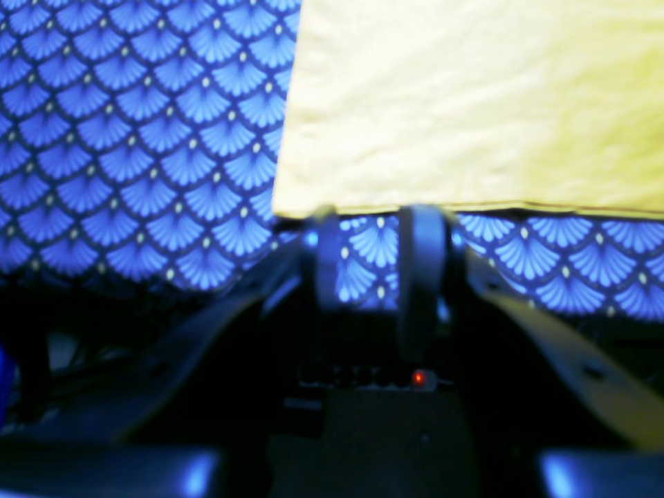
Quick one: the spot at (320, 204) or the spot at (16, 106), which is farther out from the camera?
the spot at (16, 106)

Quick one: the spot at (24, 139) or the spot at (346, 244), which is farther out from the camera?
the spot at (24, 139)

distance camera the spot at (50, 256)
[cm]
23.1cm

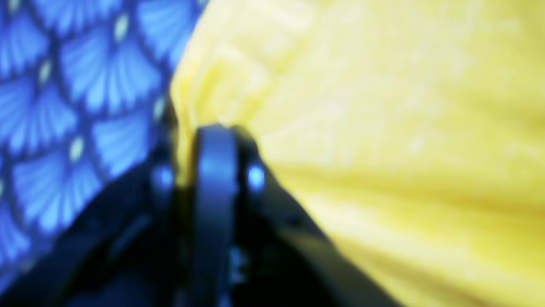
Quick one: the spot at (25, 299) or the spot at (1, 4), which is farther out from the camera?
the spot at (1, 4)

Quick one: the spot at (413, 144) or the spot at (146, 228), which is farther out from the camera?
the spot at (413, 144)

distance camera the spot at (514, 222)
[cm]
12.7cm

